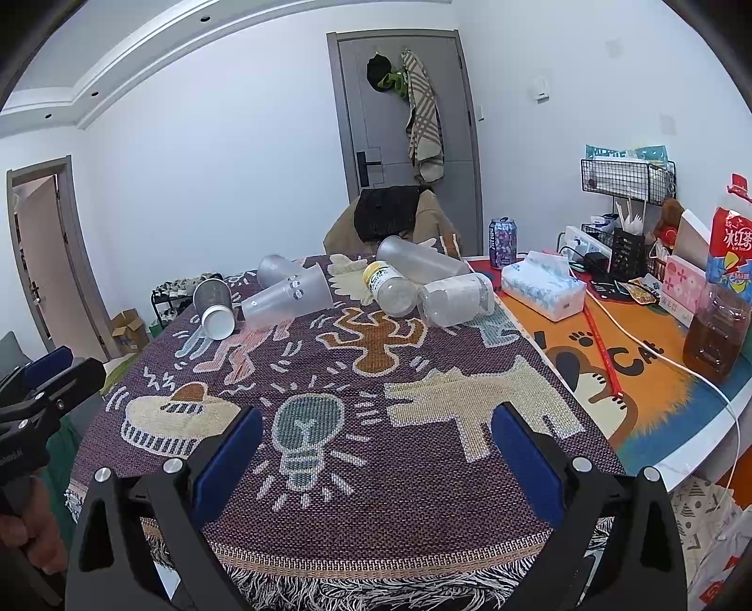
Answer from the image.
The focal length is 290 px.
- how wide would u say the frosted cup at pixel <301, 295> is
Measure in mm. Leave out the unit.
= 68
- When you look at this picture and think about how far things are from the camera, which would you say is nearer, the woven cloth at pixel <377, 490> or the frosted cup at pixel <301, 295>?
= woven cloth
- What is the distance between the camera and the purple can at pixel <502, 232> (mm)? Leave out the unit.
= 563
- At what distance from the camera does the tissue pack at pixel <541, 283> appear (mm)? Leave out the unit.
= 412
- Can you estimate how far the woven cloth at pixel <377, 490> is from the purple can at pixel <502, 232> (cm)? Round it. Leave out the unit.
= 56
